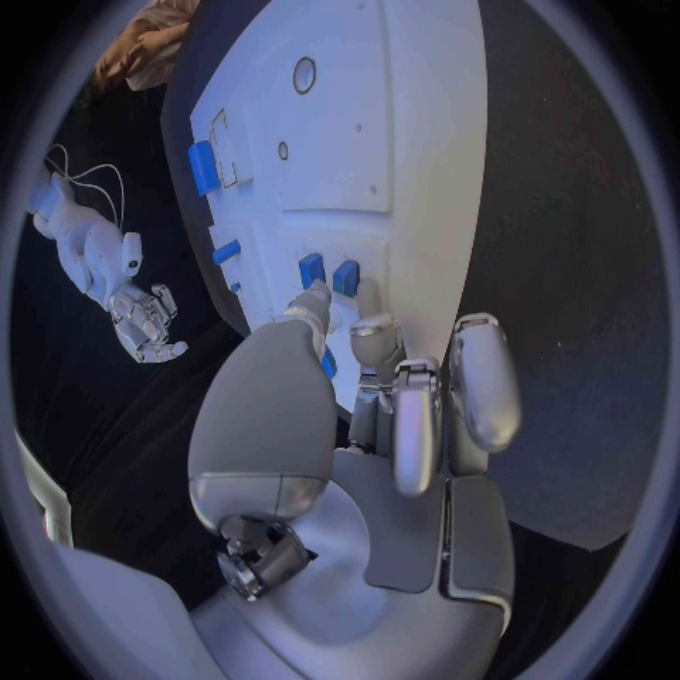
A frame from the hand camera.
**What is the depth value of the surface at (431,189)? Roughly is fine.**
3 in

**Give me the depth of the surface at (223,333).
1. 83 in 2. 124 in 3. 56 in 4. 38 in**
4. 38 in

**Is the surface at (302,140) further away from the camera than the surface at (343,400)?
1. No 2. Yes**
1. No

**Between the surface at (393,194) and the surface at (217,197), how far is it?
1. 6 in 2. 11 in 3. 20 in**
2. 11 in

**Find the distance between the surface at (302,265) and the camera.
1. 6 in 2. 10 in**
1. 6 in

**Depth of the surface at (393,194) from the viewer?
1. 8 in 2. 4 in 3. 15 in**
2. 4 in

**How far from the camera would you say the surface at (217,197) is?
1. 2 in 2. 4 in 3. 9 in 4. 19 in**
3. 9 in

